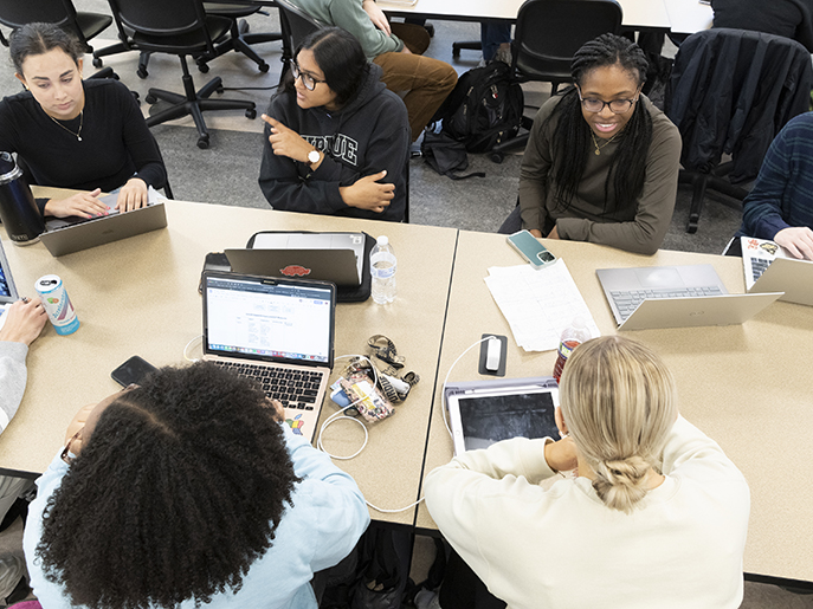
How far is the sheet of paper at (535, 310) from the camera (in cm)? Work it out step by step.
Edges: (488, 269), (600, 335)
Actual span across the line of sight ~ 35.5 cm
Apparent span = sqrt((600 - 488)**2 + (335 - 269)**2) = 130 px
Focal length ~ 650 px
Distance = focal length * actual span / apparent span = 650 * 35.5 / 130 = 177.5 cm
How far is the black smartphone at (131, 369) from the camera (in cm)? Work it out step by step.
Edges: (117, 383), (146, 361)
Actual span across the line of sight ~ 8.7 cm
Apparent span = sqrt((146 - 117)**2 + (383 - 361)**2) = 36 px
Distance = focal length * actual span / apparent span = 650 * 8.7 / 36 = 157.1 cm
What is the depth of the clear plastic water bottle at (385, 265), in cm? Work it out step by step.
Edges: (382, 235), (384, 303)
Actual span across the line of sight ~ 18.6 cm
Apparent span = sqrt((384 - 382)**2 + (303 - 235)**2) = 68 px
Distance = focal length * actual span / apparent span = 650 * 18.6 / 68 = 177.8 cm
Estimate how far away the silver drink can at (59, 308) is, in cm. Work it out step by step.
Edges: (44, 275), (71, 333)
Actual span across the line of sight ~ 16.0 cm
Apparent span = sqrt((71 - 44)**2 + (333 - 275)**2) = 64 px
Distance = focal length * actual span / apparent span = 650 * 16.0 / 64 = 162.5 cm
